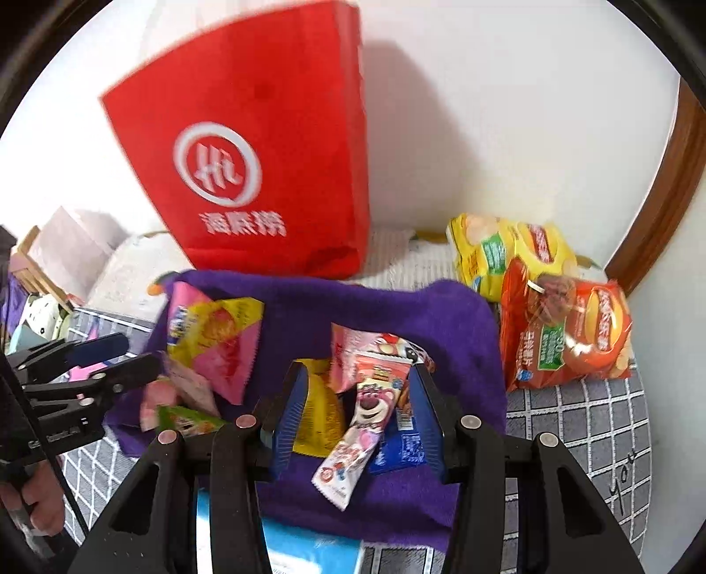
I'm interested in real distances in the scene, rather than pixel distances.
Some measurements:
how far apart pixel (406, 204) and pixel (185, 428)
about 0.340 metres
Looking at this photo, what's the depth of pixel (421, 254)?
about 0.324 metres
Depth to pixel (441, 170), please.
about 0.290 metres
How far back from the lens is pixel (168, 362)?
about 0.182 metres
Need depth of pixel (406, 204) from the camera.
about 0.335 metres
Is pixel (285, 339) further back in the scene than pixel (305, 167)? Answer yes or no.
yes
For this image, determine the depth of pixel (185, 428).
about 0.152 metres
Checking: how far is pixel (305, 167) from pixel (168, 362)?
about 0.191 metres
